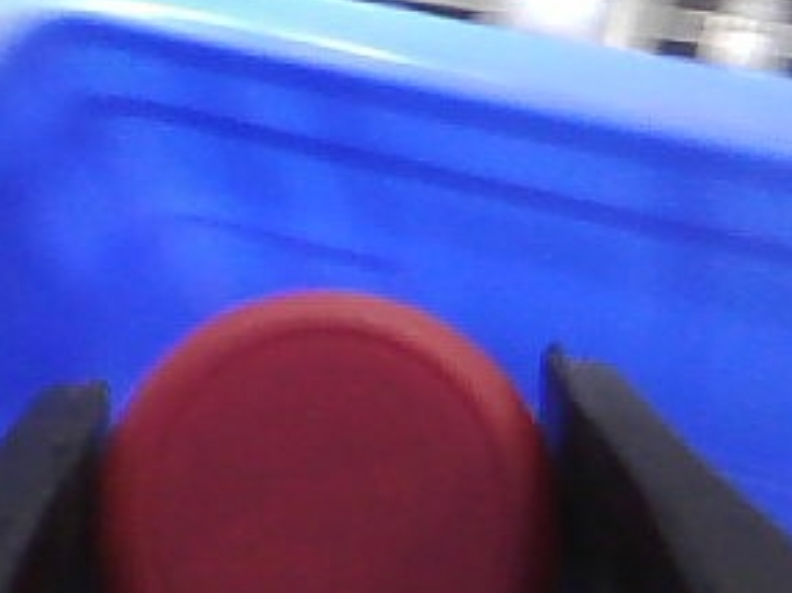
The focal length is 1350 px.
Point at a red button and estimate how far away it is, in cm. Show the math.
Location: (328, 516)
Endpoints: (101, 536), (555, 536)
Apparent size = 555 - 101 = 454 px
Physical size ~ 3.4 cm
Depth = focal length * physical size / apparent size = 1350 * 3.4 / 454 = 10.1 cm
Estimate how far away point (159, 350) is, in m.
0.342
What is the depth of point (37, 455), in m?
0.098
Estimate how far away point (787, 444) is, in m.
0.303
